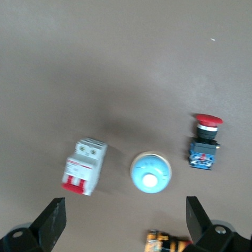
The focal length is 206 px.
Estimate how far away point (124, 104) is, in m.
0.33
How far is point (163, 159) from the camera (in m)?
0.33
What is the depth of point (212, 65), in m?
0.30
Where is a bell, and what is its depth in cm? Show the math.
Location: (150, 172)
Opposite edges: (141, 190), (159, 155)
Size in the image = sqrt((159 - 141)**2 + (190 - 155)**2) = 39 px
Real size ~ 6.0 cm
Distance = focal length * real size / size in the image = 206 * 6.0 / 39 = 31.7 cm
